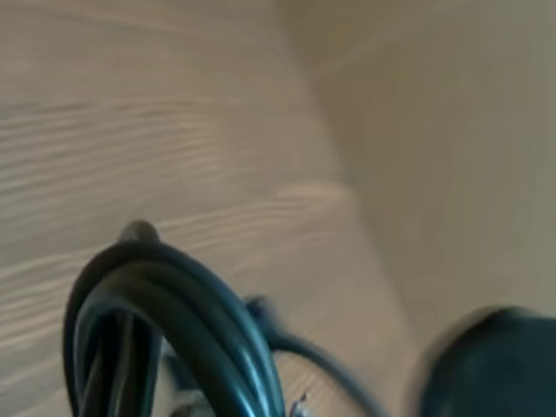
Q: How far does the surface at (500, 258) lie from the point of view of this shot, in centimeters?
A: The depth is 85.1 centimeters.
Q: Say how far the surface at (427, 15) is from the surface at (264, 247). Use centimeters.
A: The distance is about 42.6 centimeters.
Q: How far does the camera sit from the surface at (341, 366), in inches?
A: Around 27.9 inches.
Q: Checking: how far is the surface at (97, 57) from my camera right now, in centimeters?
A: 54.9 centimeters, roughly.
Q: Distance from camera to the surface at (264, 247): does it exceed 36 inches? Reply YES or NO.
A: NO.
